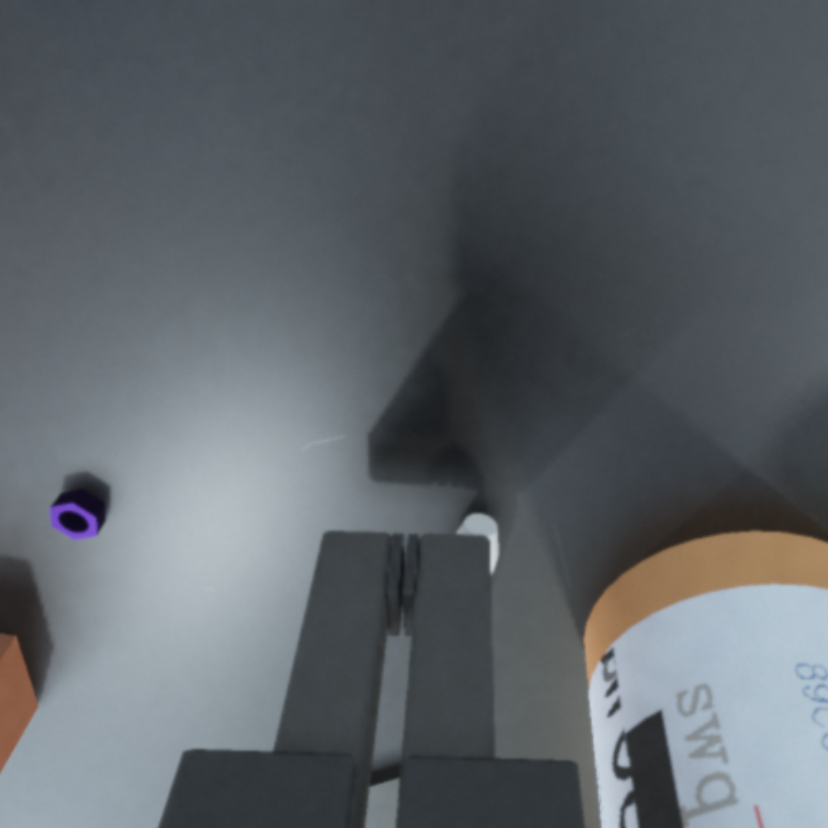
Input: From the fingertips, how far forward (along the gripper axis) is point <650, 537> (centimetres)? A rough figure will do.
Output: approx. 1 cm
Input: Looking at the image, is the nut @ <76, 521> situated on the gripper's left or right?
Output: left
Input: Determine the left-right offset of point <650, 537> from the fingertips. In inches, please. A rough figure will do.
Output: right: 2 in
